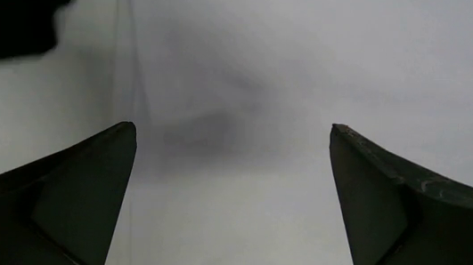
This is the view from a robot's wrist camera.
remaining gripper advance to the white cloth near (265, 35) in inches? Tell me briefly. Estimated 2.9in.
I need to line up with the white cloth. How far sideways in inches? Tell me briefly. Something like 0.7in to the right.
